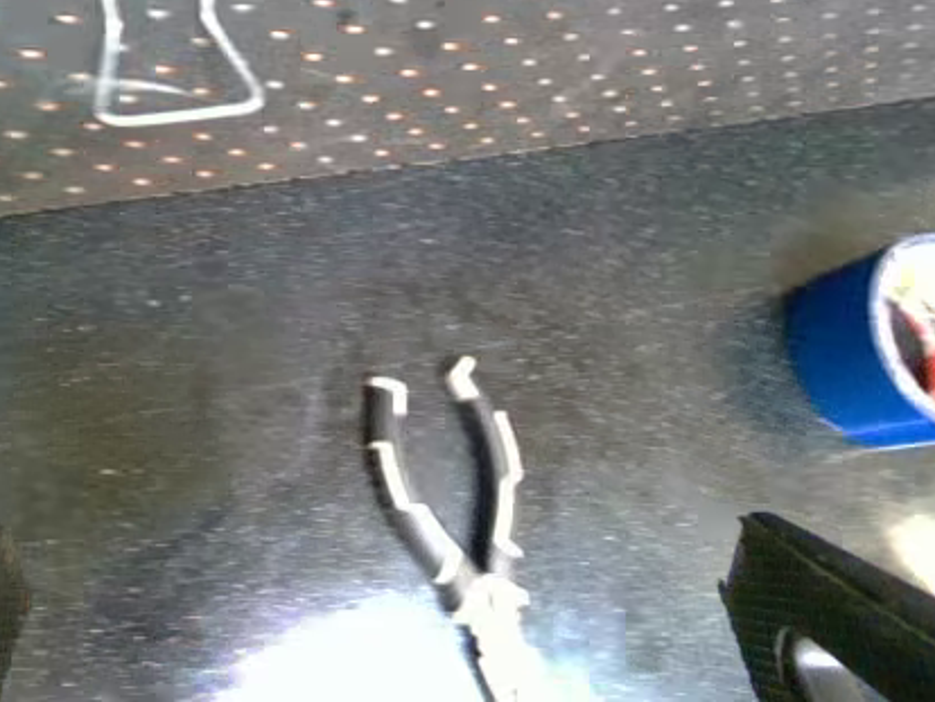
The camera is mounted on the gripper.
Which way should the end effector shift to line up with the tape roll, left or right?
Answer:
right
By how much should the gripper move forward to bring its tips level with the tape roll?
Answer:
25.1 centimeters
